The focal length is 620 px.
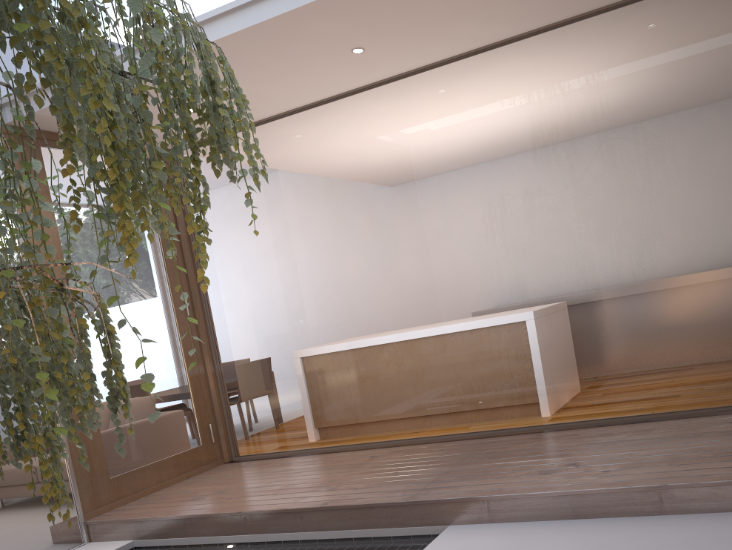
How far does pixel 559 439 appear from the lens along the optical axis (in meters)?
3.49

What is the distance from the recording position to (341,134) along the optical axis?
4597 millimetres

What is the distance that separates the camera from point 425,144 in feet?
13.9

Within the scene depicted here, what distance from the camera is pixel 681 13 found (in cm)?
327

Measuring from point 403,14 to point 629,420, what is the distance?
8.68ft

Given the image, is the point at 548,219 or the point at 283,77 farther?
the point at 283,77

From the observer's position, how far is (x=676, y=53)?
3.29 meters

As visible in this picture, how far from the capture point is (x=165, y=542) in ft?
13.2

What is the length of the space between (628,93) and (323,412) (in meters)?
3.05

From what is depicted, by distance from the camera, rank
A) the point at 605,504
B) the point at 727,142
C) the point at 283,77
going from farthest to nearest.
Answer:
the point at 283,77
the point at 727,142
the point at 605,504

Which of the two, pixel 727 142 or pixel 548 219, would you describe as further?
pixel 548 219

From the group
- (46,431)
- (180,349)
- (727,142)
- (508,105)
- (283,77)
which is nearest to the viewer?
(46,431)

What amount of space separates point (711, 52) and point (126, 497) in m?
4.56

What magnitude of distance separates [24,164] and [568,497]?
224 cm

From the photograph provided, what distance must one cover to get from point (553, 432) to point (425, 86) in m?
2.40

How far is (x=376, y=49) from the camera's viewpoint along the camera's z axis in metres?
3.88

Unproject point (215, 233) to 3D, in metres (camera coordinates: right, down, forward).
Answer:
(-1.10, -0.30, 5.29)

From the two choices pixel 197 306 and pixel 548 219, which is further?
pixel 197 306

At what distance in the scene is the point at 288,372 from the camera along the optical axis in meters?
4.97

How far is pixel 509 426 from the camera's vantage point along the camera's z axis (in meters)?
3.96

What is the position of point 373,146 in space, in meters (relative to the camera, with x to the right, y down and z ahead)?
(0.05, -0.87, 4.46)

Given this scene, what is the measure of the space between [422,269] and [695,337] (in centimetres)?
186

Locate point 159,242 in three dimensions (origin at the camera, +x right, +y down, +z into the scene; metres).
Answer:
(-1.47, -0.22, 5.26)
